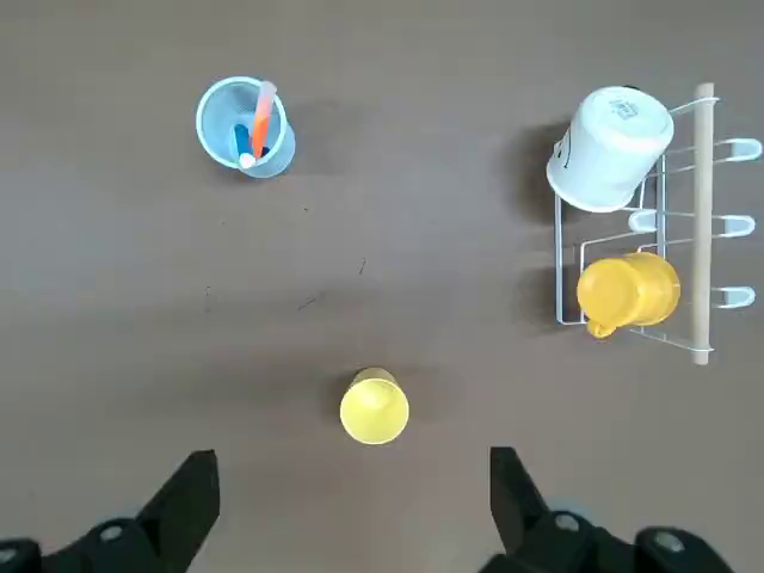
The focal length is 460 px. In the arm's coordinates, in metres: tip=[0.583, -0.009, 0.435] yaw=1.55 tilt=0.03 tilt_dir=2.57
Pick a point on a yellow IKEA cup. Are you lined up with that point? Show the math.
Yellow IKEA cup: at (633, 289)
Spot straight below the gripper: (373, 301)
Gap right in the picture ≈ 0.238 m
Gap up in the picture ≈ 0.028 m
Picture right, in the arm's axes = (cos(yaw), sin(yaw)) = (cos(1.55), sin(1.55)) = (0.021, 1.000)
Picture up, in the arm's axes = (-sin(yaw), cos(yaw)) = (-1.000, 0.021)
Move = gap right · picture right + gap up · picture up = 0.238 · (0.021, 1.000) + 0.028 · (-1.000, 0.021) = (-0.023, 0.239) m
Target = tip + move = (0.583, -0.009) + (-0.023, 0.239) = (0.560, 0.230) m
Distance to move = √((-0.023)² + 0.239²) = 0.240 m
Lined up (within 0.02 m)? 0.240 ≥ 0.02, so no
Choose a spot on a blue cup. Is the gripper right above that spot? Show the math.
Blue cup: at (229, 102)
Spot straight below the gripper: (373, 301)
Gap right in the picture ≈ -0.148 m
Gap up in the picture ≈ 0.220 m
Picture right, in the arm's axes = (cos(yaw), sin(yaw)) = (cos(1.55), sin(1.55)) = (0.021, 1.000)
Picture up, in the arm's axes = (-sin(yaw), cos(yaw)) = (-1.000, 0.021)
Move = gap right · picture right + gap up · picture up = -0.148 · (0.021, 1.000) + 0.220 · (-1.000, 0.021) = (-0.223, -0.143) m
Target = tip + move = (0.583, -0.009) + (-0.223, -0.143) = (0.360, -0.152) m
Distance to move = √((-0.223)² + (-0.143)²) = 0.265 m
Lined up (within 0.02 m)? 0.265 ≥ 0.02, so no
